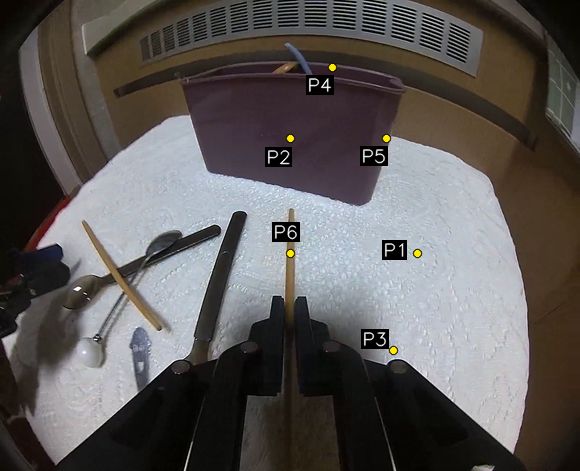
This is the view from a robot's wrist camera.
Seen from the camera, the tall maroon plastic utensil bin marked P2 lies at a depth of one hundred fifty-five millimetres.
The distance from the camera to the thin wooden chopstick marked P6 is one hundred fifty-five millimetres.
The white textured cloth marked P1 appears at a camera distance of one hundred fifty-one millimetres.
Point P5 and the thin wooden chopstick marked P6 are one hundred eight millimetres apart.
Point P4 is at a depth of one hundred fifty-three millimetres.
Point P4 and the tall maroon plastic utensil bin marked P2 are ninety millimetres apart.
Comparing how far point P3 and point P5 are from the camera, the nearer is point P3.
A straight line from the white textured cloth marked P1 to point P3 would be seventy-eight millimetres long.
